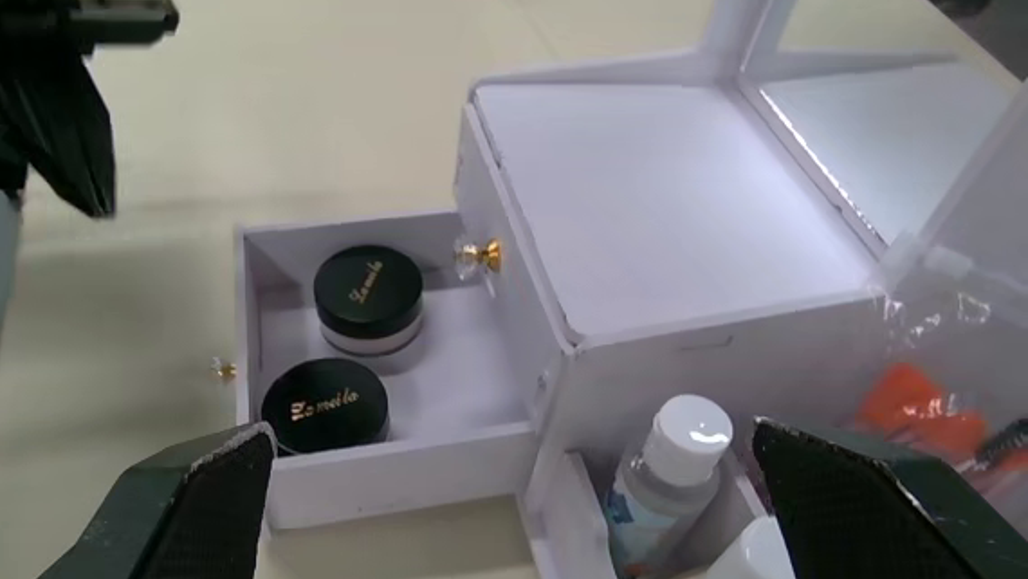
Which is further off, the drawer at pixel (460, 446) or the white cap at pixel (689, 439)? the drawer
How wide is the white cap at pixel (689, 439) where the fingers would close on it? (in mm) 22 mm
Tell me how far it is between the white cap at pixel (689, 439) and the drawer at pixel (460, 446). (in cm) 9.5 cm
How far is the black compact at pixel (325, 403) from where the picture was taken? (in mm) 301 mm
